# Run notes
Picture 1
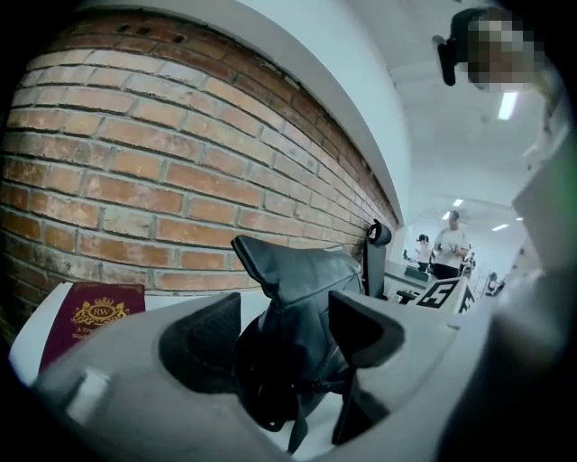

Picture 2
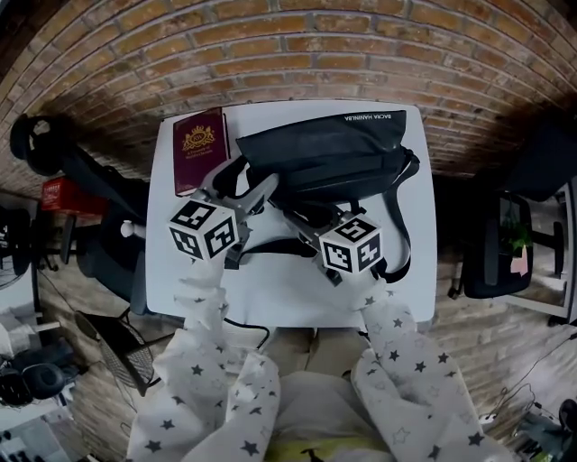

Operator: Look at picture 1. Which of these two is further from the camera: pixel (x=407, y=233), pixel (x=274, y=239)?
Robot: Pixel (x=407, y=233)
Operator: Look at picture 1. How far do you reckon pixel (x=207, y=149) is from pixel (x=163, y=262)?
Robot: Approx. 0.264 m
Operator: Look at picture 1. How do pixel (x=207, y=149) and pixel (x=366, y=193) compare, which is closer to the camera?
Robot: Pixel (x=207, y=149)
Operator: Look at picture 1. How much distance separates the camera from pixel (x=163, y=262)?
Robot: Approx. 0.229 m
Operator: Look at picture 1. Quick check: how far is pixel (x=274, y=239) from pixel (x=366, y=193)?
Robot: Approx. 0.752 m
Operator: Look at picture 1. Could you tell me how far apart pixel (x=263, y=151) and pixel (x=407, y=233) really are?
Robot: Approx. 2.763 m
